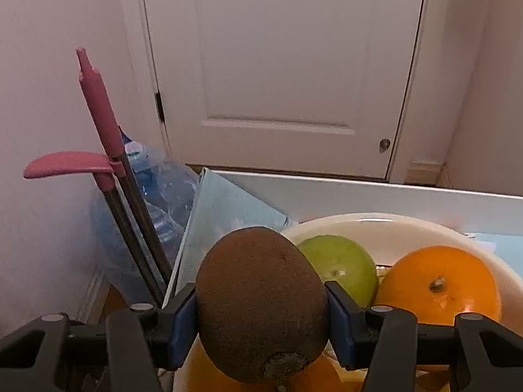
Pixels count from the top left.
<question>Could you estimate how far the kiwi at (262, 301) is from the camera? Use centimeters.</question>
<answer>approximately 12.5 centimeters</answer>
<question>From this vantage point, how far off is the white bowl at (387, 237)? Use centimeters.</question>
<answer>approximately 23.3 centimeters</answer>
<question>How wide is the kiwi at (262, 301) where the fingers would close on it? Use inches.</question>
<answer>approximately 1.7 inches</answer>
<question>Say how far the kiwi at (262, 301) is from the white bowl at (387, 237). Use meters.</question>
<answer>approximately 0.131 meters</answer>
